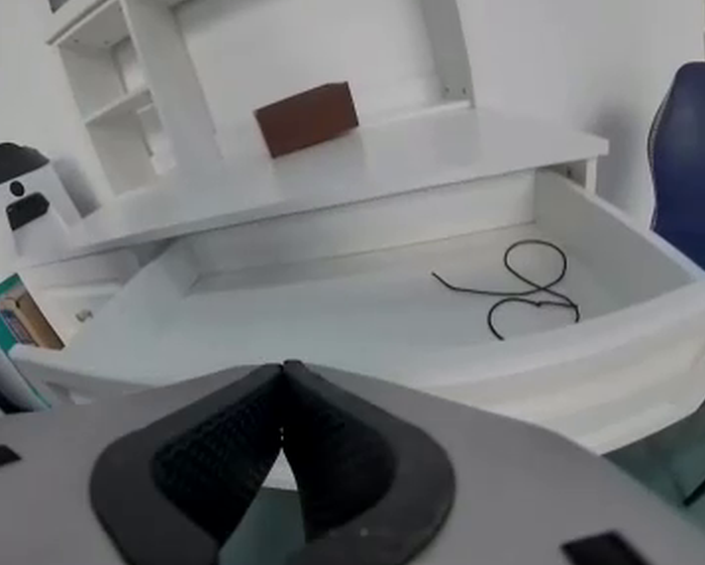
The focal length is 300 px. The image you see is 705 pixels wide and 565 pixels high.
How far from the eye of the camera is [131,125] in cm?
68.2

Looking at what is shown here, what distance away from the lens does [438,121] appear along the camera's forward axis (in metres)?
0.493

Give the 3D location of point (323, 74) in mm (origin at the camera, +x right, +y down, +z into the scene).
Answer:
(-57, -559, 685)

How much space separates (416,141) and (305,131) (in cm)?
24.6

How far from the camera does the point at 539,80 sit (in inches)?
22.34

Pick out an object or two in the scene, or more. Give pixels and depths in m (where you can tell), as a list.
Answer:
- white desk (329,183): 0.312 m
- desk drawer (329,310)
- brown box (303,119): 0.515 m
- black cord (541,288)

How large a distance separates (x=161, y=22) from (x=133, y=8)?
11.2cm

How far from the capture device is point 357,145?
459 mm

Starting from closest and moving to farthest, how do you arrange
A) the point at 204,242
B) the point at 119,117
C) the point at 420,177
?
the point at 420,177 < the point at 204,242 < the point at 119,117

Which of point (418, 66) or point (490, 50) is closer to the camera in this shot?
point (490, 50)

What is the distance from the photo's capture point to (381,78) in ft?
2.285

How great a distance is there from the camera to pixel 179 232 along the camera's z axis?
1.026 feet

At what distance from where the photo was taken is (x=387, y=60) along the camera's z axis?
668 mm

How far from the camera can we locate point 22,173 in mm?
521

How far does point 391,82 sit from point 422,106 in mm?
164

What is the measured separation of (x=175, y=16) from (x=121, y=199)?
0.567 metres

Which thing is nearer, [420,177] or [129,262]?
[420,177]

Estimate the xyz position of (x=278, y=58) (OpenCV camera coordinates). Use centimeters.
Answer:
(-18.1, -60.8, 65.1)
